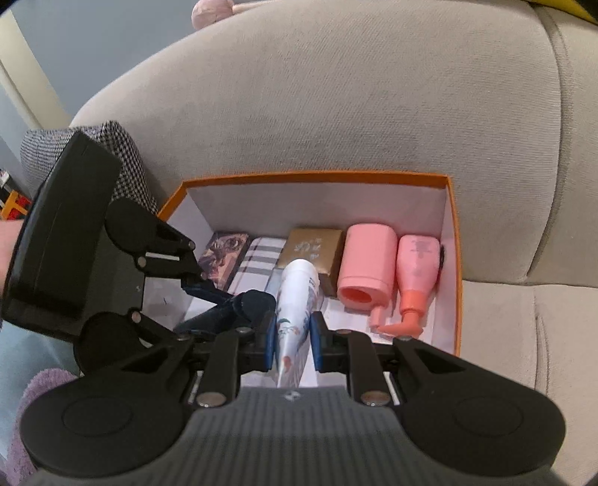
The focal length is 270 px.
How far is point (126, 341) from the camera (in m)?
0.14
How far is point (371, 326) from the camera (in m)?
0.23
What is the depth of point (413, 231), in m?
0.24
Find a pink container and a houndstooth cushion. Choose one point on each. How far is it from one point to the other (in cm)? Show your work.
Pink container: at (366, 277), depth ~ 22.7 cm
Houndstooth cushion: at (135, 189), depth ~ 31.9 cm
Difference in the image plane ~ 29.8 cm
Depth difference = 31.9 - 22.7 = 9.2 cm
Total distance = sqrt(difference in the image plane**2 + depth difference**2) = sqrt(29.8**2 + 9.2**2) = 31.2 cm
